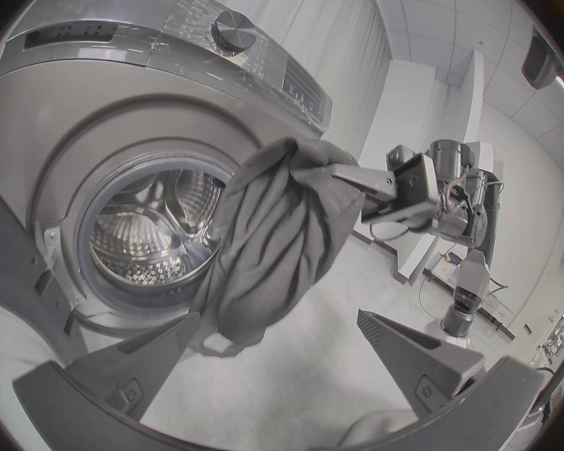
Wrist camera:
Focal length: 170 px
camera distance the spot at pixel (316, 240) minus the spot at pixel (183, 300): -18 centimeters
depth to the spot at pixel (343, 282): 123 centimeters
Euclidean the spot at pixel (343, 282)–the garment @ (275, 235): 127 centimeters
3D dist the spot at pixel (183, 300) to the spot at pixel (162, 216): 30 centimeters
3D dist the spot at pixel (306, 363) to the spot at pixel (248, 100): 84 centimeters
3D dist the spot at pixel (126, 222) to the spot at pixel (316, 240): 55 centimeters
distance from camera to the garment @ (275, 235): 14 centimeters
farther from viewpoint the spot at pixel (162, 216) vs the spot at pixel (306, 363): The spot at pixel (306, 363)
